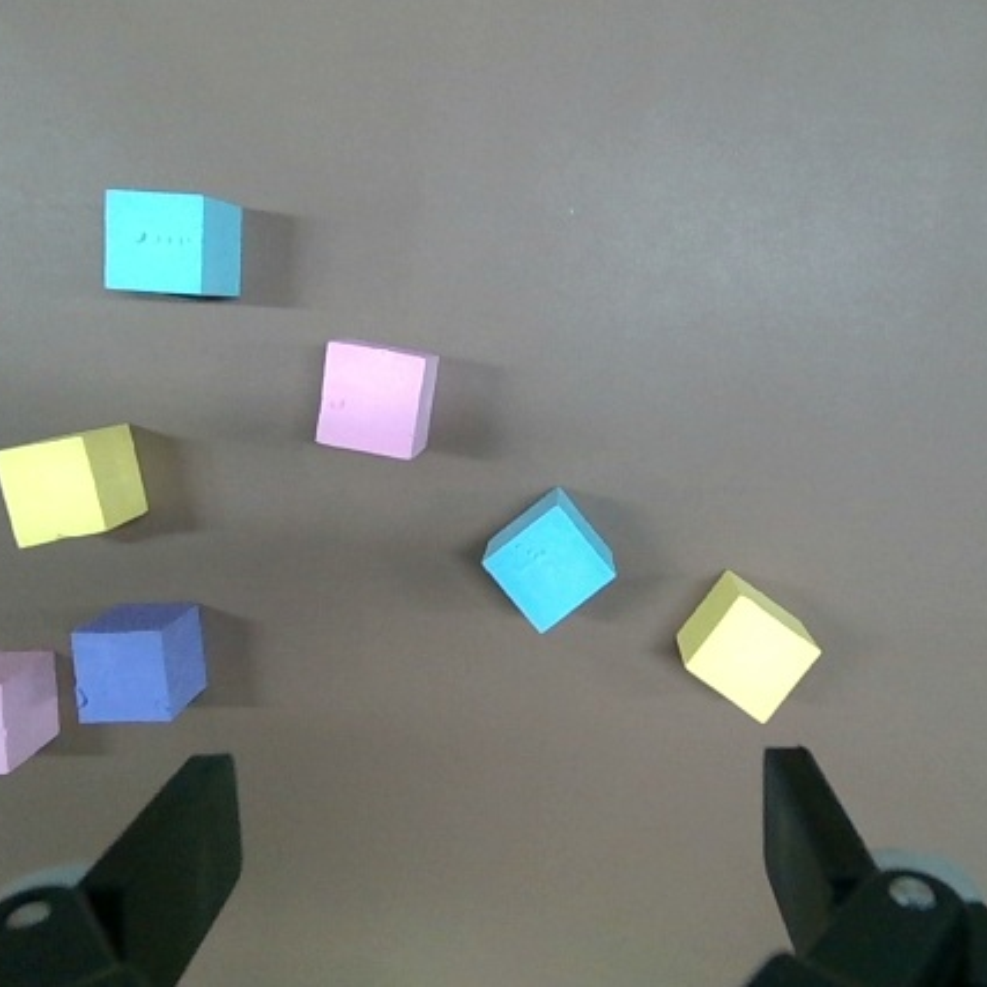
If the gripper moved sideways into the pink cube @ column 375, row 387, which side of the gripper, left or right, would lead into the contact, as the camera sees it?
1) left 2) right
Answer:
1)
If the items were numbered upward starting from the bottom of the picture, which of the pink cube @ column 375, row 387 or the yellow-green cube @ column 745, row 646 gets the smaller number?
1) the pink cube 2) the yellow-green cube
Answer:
2)
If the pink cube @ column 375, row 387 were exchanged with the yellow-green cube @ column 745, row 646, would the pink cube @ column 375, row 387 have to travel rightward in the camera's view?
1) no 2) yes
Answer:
2)
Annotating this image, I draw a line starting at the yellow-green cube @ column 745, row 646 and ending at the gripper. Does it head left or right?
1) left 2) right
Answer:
1)
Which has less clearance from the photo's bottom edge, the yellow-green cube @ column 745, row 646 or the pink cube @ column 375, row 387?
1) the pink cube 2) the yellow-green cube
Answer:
2)
